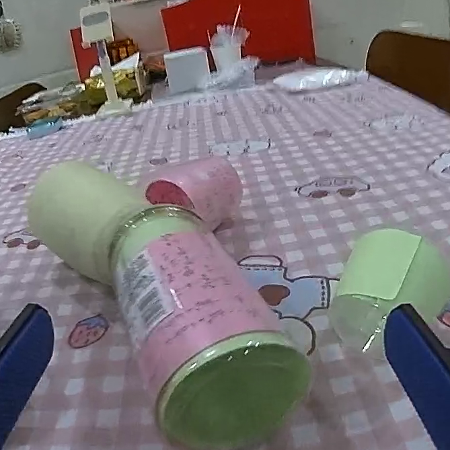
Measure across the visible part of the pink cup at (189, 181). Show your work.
Physical size ~ 7.0 cm
Opposite edges: (162, 168), (240, 206)
Size in pixels = sqrt((240 - 162)**2 + (206 - 168)**2) = 87 px
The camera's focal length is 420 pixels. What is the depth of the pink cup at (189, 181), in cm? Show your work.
Depth = focal length * physical size / size in pixels = 420 * 7.0 / 87 = 33.8 cm
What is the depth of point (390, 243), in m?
0.192
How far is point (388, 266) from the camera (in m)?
0.181
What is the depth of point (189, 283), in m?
0.176
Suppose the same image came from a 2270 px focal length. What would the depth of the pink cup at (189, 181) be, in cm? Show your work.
Depth = focal length * physical size / size in pixels = 2270 * 7.0 / 87 = 182.6 cm
